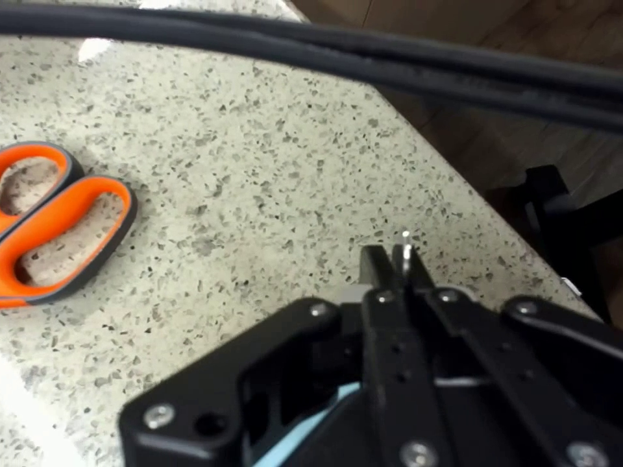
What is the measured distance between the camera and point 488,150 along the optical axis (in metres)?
1.24

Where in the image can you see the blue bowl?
(303, 429)

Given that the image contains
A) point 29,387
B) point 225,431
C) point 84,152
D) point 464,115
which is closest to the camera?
point 225,431

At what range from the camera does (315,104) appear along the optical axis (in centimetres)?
26.6

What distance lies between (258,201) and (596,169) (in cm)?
128.4

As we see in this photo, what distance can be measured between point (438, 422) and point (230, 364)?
45 mm

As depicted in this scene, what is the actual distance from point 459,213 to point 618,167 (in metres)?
1.26

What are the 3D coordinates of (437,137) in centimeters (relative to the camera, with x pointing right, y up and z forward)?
(32.5, 24.8, 123.7)

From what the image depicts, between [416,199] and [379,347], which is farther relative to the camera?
[416,199]

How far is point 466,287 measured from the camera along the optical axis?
25.0cm

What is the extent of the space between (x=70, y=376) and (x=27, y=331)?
3.0cm

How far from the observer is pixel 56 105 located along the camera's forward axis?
24.8 cm

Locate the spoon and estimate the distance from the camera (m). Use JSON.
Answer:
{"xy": [406, 251], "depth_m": 0.166}

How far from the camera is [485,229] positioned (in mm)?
259

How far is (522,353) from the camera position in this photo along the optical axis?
0.323 feet

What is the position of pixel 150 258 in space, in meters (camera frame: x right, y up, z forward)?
(-0.079, -0.012, 0.234)

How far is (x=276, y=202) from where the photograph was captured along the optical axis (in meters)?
0.25

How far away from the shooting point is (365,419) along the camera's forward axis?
3.43 inches

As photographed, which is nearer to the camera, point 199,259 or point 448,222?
point 199,259
